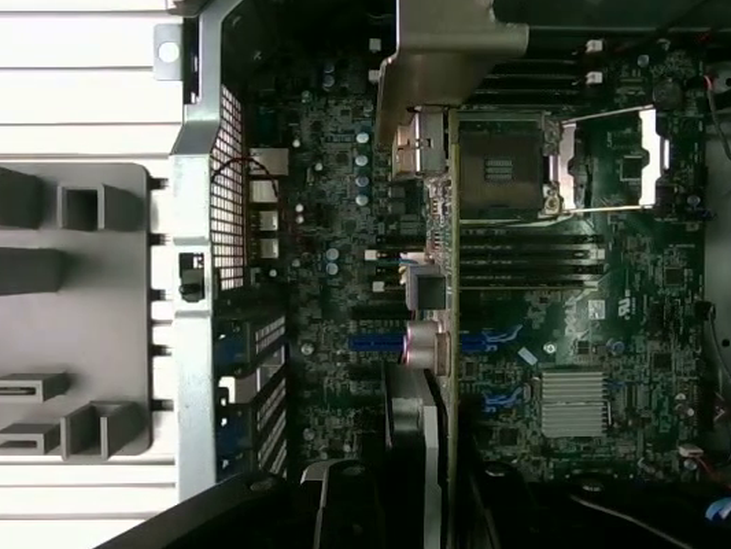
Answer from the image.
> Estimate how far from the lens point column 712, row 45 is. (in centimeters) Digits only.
36.3
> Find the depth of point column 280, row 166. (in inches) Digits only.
13.2
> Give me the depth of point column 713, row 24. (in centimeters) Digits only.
34.3
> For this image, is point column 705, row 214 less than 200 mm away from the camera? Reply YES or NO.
NO
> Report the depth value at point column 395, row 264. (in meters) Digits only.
0.361
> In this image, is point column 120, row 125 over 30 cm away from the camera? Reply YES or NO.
YES
